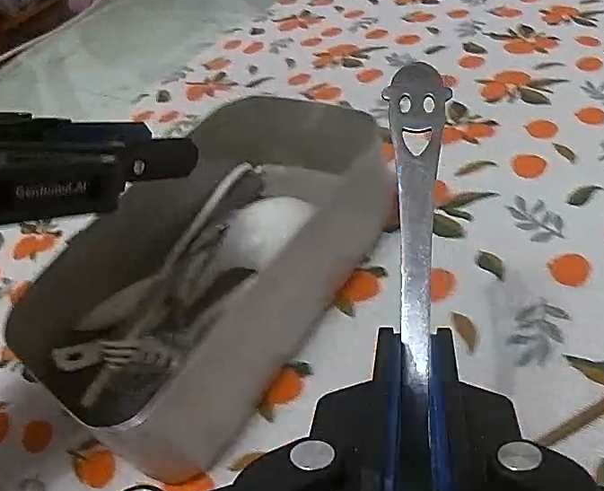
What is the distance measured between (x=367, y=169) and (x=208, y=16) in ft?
1.63

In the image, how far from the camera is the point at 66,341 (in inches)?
11.23

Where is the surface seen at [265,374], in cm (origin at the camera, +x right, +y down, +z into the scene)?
(-1.8, 5.8, 24.5)

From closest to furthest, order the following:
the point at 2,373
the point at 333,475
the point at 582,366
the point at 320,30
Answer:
1. the point at 333,475
2. the point at 582,366
3. the point at 2,373
4. the point at 320,30

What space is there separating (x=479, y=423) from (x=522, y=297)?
17.0 centimetres

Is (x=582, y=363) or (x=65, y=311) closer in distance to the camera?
(x=582, y=363)

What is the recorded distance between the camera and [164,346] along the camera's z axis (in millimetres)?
277

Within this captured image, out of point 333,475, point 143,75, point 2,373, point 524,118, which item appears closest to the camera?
point 333,475

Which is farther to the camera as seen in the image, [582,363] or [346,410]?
[582,363]

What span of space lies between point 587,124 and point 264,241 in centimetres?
21.7

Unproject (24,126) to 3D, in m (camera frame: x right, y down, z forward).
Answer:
(-0.133, -0.052, 0.232)

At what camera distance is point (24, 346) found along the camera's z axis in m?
0.26

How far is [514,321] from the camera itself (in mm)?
237

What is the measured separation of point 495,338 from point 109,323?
0.20m

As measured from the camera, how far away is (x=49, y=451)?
258 mm

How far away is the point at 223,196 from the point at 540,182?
19.3cm

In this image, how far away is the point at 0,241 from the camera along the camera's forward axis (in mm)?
418

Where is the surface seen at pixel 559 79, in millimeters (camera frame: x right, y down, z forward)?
(186, -122, 360)

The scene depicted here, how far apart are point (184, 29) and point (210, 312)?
500mm

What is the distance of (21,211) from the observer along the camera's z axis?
0.16 metres

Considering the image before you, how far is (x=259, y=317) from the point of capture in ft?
0.76

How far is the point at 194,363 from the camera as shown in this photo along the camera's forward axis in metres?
0.21

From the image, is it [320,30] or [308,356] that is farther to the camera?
[320,30]
